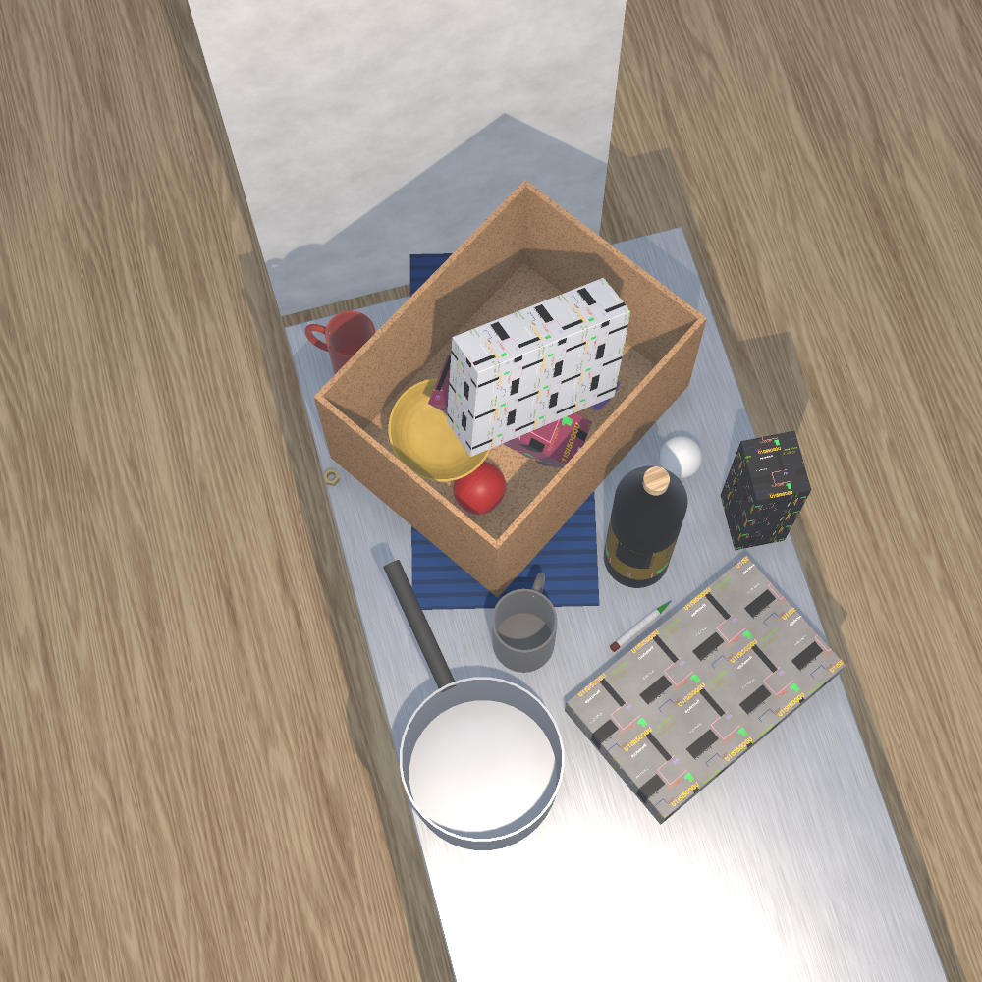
Query: Find out if the bottle at (644,525) is farther than 1 m from the camera
[a] Yes
[b] No
Result: [a]
Query: What's the depth of the box at (703,688) in this frame?
[a] 3.50 m
[b] 1.29 m
[c] 2.12 m
[d] 0.78 m
Result: [c]
Query: dist pixel (46,379) to the mug at (524,628)?
[a] 1.23 m
[b] 2.13 m
[c] 3.70 m
[d] 6.43 m
Result: [a]
Query: At what distance from the camera does pixel (755,683) appear?
[a] 2.13 m
[b] 1.08 m
Result: [a]
Query: Depth of pixel (187,297) from the viewer?
[a] 4.82 m
[b] 7.57 m
[c] 3.07 m
Result: [c]
Query: What distance is the pen at (637,627) from the camera at?
[a] 2.20 m
[b] 3.27 m
Result: [a]
Query: Depth of the mug at (524,628) from the viewer?
[a] 3.40 m
[b] 2.20 m
[c] 5.25 m
Result: [b]
